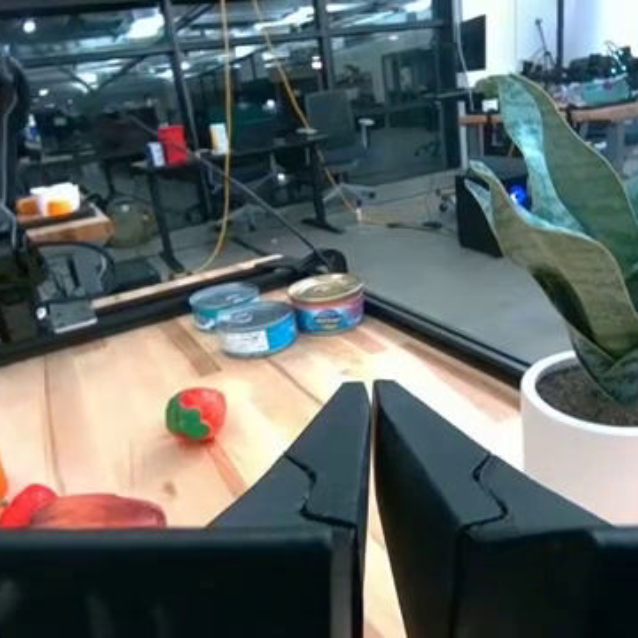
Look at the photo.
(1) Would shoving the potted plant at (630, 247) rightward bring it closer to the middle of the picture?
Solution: No
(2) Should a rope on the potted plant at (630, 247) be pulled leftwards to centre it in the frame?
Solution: Yes
